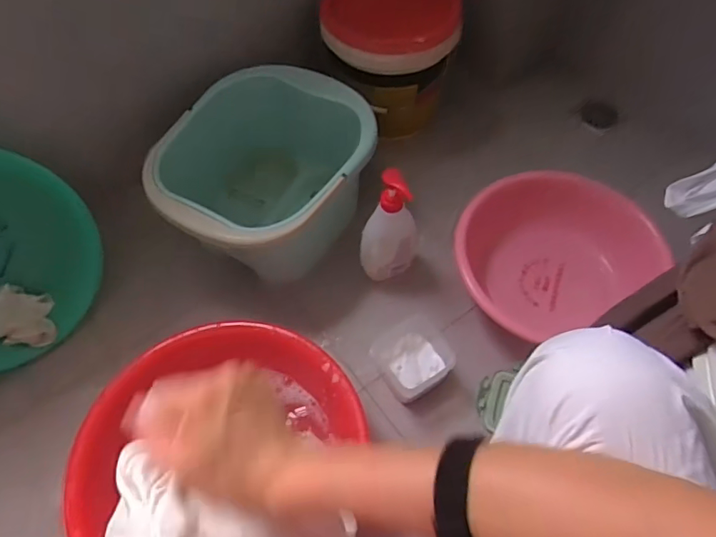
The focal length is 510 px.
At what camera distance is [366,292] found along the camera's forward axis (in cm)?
93.3

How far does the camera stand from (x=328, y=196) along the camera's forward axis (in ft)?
2.582

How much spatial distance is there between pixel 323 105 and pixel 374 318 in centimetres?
39.7

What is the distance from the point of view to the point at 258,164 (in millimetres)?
974

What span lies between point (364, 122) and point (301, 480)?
62.9 centimetres

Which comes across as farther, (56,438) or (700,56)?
(700,56)

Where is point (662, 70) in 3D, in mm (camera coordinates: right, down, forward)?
(605, -393, 1020)

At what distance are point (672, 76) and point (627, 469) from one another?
0.966 m

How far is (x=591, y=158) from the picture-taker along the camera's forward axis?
1.244m

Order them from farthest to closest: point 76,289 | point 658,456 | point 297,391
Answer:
1. point 76,289
2. point 297,391
3. point 658,456

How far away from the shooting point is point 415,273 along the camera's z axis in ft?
3.156

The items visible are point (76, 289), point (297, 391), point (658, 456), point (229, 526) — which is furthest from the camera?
point (76, 289)

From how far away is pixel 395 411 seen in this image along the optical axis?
81.4 cm

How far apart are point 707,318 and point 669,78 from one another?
789mm

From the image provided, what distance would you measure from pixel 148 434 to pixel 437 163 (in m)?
0.832

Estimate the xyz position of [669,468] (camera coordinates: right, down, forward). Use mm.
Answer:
(185, 118, 305)

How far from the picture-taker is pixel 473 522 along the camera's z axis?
0.289m

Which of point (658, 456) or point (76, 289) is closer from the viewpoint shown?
point (658, 456)

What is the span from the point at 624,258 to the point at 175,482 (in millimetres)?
818

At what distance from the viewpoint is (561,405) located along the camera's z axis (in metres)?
0.330

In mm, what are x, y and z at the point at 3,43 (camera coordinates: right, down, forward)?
(-621, -394, 899)

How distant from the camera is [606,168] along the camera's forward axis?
3.971ft

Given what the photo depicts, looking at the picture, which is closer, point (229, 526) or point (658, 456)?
point (658, 456)
